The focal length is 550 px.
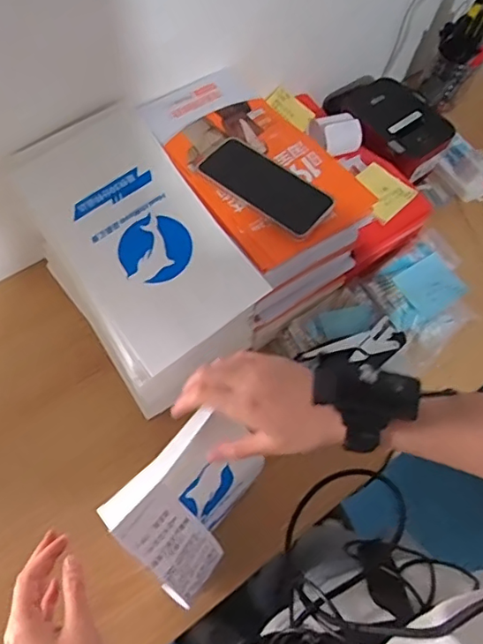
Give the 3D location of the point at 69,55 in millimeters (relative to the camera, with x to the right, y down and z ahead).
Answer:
(-189, -293, 562)

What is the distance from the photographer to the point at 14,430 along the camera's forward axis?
2.254 feet

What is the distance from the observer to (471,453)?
0.446 m

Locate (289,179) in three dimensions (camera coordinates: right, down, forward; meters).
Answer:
(0.053, -0.169, 0.631)

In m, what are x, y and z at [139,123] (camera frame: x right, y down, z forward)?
(-0.119, -0.232, 0.610)

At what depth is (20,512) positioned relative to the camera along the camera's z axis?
660mm

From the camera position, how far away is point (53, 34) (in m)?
0.546

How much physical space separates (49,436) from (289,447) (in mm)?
362

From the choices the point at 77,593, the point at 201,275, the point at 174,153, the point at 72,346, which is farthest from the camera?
the point at 72,346

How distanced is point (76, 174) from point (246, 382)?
0.310 meters

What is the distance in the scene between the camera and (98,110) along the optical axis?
0.590 metres

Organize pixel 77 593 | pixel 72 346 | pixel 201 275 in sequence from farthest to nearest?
pixel 72 346 → pixel 201 275 → pixel 77 593

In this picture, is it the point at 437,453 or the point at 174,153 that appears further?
the point at 174,153

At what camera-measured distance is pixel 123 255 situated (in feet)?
1.875

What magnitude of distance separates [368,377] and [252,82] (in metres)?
0.589

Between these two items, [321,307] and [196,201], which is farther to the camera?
[321,307]

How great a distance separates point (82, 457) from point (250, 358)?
0.311m

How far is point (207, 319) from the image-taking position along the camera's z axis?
0.542 m

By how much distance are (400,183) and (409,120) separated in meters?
0.158

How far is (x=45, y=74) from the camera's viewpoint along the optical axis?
22.06 inches

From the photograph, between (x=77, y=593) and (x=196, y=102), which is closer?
(x=77, y=593)

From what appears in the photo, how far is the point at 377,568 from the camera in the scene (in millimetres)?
528

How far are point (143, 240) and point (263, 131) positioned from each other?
0.731 ft
